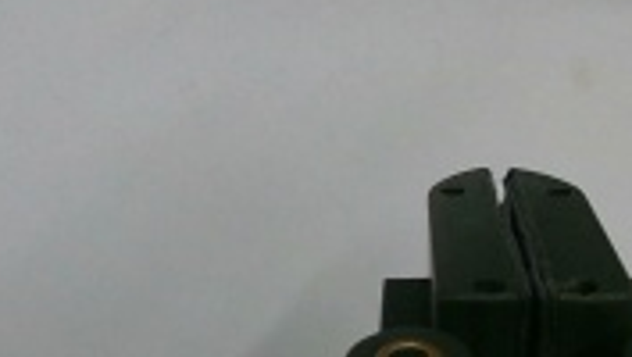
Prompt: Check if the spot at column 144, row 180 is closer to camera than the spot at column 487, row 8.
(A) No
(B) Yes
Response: B

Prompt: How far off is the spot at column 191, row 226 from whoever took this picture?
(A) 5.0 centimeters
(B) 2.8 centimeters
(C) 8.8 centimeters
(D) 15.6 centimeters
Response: D

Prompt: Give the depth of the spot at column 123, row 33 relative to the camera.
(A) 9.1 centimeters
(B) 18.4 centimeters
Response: B

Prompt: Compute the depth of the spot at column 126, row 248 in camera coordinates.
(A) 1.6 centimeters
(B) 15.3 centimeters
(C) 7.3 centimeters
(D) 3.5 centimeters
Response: B

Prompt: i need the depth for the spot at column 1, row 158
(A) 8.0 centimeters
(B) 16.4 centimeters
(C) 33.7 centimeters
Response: B

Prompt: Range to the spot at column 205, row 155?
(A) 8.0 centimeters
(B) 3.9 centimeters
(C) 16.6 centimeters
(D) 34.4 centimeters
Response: C

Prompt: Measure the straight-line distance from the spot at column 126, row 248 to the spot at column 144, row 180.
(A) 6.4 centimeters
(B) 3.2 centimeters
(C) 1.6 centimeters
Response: C

